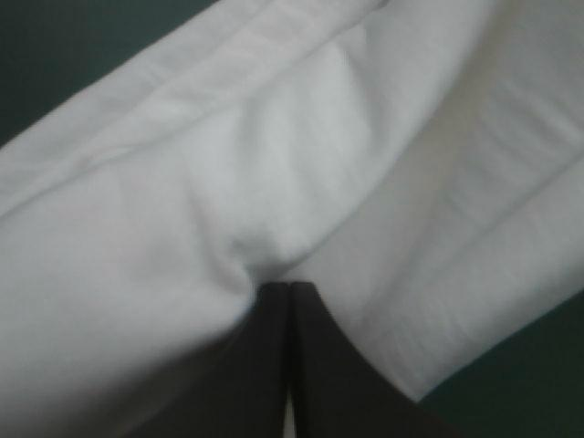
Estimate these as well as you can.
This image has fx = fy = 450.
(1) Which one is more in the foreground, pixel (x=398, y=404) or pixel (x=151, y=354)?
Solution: pixel (x=398, y=404)
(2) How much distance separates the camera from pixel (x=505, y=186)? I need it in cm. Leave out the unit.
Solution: 13.8
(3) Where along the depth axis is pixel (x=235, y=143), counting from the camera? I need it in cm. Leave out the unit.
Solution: 11.6
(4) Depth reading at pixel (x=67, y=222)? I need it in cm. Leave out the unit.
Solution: 10.9
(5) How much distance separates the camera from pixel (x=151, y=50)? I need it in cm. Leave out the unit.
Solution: 11.3
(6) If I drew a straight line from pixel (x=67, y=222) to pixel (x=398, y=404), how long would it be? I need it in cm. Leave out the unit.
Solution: 8.5
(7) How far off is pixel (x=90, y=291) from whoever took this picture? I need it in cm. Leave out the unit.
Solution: 10.8
